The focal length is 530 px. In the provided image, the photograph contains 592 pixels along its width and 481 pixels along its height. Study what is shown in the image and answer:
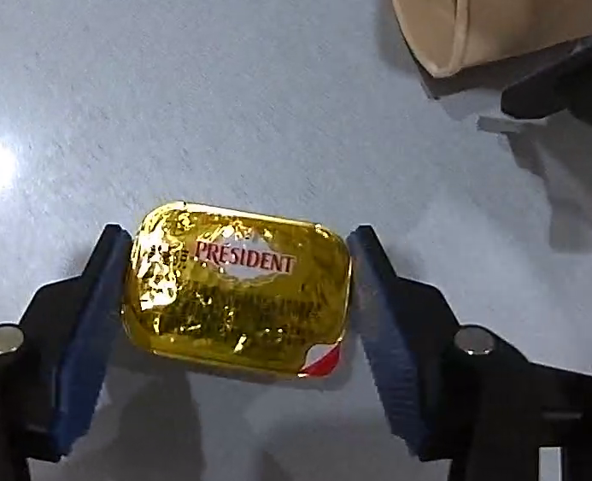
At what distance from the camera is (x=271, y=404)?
0.13 metres

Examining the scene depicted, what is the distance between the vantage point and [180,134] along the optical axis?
13.4 cm

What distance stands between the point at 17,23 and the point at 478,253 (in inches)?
5.92

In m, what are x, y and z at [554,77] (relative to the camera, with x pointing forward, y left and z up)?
(0.118, -0.067, 0.037)

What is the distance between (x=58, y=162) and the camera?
125 mm

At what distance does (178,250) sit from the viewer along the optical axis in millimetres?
112

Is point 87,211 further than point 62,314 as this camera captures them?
Yes

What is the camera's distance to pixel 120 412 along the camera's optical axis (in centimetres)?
11.9

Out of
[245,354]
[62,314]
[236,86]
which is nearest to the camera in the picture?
[62,314]

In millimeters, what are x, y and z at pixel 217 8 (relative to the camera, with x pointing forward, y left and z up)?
(142, 23, 68)

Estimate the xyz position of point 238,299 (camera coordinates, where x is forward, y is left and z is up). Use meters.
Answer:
(0.111, 0.012, -0.013)

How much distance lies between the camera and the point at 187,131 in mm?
134

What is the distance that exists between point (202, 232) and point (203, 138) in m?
0.03

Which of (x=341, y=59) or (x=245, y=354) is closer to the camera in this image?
(x=245, y=354)

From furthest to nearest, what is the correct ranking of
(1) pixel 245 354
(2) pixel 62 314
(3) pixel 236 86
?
(3) pixel 236 86, (1) pixel 245 354, (2) pixel 62 314

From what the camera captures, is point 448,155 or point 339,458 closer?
point 339,458

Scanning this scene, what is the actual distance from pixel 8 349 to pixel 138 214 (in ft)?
0.20

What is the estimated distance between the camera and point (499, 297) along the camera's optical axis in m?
0.14

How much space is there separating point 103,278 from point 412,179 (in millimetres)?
88

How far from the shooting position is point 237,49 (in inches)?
5.55

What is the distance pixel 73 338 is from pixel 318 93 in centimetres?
9.7

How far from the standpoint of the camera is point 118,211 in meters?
0.13

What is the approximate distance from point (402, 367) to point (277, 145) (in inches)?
3.03
